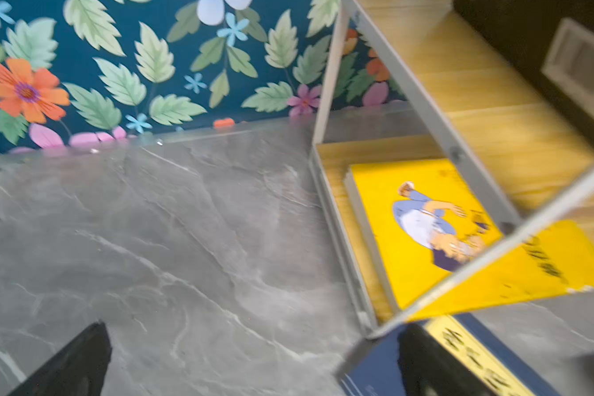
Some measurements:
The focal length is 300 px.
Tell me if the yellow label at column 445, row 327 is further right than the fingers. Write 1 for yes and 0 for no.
1
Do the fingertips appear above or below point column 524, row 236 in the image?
Below
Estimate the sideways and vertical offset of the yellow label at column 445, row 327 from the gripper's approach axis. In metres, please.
Right: 0.168 metres, down: 0.151 metres
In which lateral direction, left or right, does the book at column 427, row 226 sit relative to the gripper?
Right
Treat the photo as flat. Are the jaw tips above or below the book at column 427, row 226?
Below
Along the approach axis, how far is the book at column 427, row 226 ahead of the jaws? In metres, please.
0.173 metres
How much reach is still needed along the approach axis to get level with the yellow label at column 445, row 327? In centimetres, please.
11.6 centimetres
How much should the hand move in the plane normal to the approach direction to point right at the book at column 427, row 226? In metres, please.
Right: 0.166 metres, down: 0.089 metres
